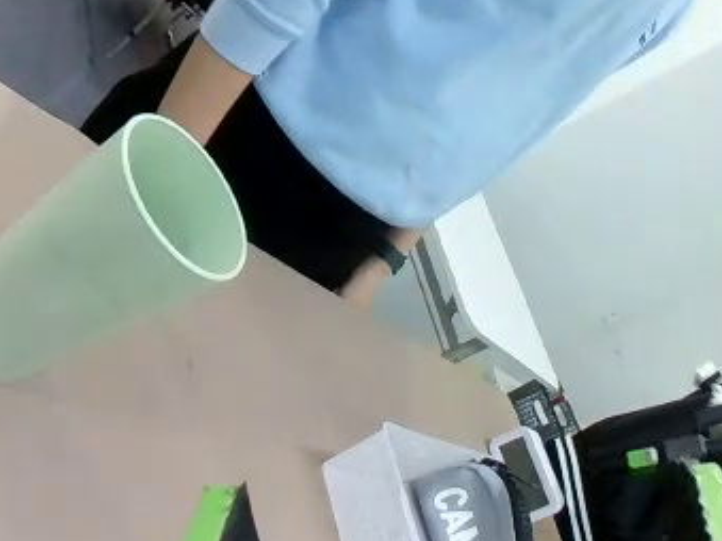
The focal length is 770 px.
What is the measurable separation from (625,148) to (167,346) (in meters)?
3.021

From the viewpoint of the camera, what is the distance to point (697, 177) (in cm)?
332.7

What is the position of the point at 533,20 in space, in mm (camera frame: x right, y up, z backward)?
(175, 259, -750)

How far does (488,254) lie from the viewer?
1.886 metres

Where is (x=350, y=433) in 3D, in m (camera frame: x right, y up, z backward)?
(-0.012, -0.160, -0.745)

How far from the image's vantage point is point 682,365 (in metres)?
3.554

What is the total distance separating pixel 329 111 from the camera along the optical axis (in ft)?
2.652

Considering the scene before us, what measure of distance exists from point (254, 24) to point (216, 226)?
0.371m

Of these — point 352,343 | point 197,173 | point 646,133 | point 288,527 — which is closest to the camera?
point 197,173

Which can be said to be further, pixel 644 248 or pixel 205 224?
pixel 644 248

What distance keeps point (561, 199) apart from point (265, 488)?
3089 millimetres

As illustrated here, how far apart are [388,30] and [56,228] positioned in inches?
19.87

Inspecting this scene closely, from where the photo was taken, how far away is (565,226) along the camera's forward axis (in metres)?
3.602

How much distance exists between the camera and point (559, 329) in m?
4.012

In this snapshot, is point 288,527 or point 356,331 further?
point 356,331

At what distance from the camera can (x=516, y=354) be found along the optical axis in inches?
64.49

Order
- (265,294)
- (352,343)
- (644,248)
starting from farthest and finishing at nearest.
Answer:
(644,248)
(352,343)
(265,294)

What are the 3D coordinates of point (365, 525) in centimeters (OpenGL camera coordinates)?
(0.2, -21.5, -62.8)

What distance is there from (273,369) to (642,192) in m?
3.098

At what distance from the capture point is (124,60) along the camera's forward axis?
2.419 metres

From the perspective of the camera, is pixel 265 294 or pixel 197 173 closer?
pixel 197 173

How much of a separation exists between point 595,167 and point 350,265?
8.536ft

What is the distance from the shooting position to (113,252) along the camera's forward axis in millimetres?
325
